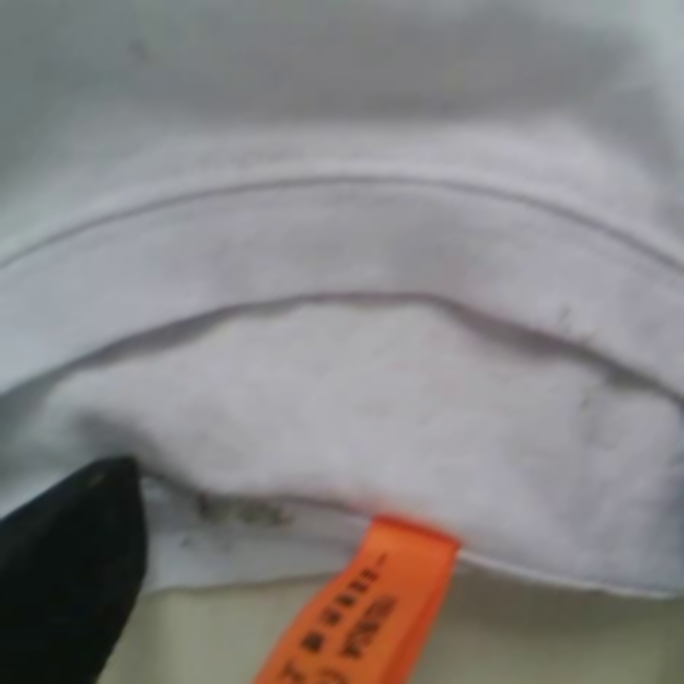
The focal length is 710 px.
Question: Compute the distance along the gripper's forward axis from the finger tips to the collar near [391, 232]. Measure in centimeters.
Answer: 0.6

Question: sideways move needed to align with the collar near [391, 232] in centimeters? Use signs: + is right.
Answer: -0.6

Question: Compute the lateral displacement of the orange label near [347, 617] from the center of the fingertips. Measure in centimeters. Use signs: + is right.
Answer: -1.0

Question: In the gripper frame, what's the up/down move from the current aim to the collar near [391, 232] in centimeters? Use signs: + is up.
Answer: 4.5

